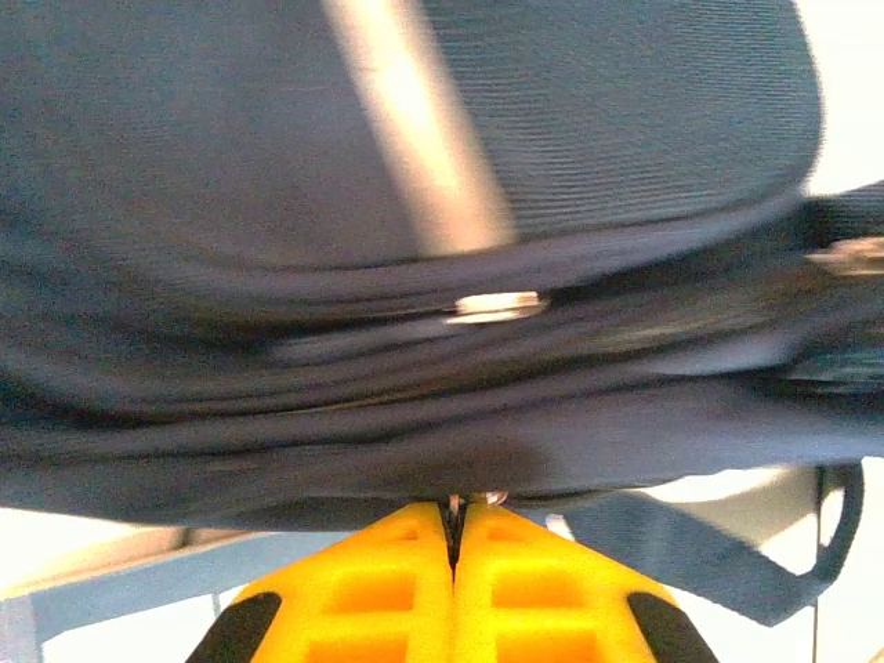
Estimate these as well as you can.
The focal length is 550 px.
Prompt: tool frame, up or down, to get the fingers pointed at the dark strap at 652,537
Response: Down.

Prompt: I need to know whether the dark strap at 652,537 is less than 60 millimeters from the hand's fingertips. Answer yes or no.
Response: No.

